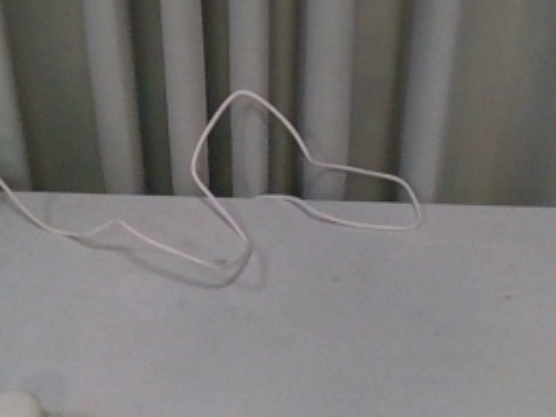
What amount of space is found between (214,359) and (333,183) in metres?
0.22

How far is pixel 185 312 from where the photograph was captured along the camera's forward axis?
465 millimetres

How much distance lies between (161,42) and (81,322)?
238 mm

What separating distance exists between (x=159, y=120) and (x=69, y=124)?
0.258 feet

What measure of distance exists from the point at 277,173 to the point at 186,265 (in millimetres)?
136

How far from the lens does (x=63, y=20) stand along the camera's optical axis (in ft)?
1.97

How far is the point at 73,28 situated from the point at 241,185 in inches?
6.98

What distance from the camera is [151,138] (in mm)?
630

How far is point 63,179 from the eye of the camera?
657mm

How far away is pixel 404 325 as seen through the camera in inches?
17.98

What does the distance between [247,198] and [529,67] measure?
0.23 metres

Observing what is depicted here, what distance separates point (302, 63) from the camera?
0.58 m

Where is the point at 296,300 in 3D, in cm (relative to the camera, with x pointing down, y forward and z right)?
(5.7, 47.7, 1.1)

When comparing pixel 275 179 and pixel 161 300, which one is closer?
pixel 161 300

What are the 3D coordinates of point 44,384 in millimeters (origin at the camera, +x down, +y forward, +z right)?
(94, 404, -125)

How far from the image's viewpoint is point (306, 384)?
16.10 inches

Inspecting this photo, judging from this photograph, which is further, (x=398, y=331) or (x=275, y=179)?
(x=275, y=179)

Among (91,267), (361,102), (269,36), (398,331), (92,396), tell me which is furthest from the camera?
(361,102)

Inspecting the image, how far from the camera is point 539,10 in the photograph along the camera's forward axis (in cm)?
58.3

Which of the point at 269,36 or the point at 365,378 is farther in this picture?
the point at 269,36

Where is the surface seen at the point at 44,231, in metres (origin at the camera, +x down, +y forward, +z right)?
(0.017, 0.547, -0.167)

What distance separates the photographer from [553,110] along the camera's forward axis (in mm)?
617

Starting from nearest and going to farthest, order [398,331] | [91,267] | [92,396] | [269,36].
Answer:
[92,396] → [398,331] → [91,267] → [269,36]
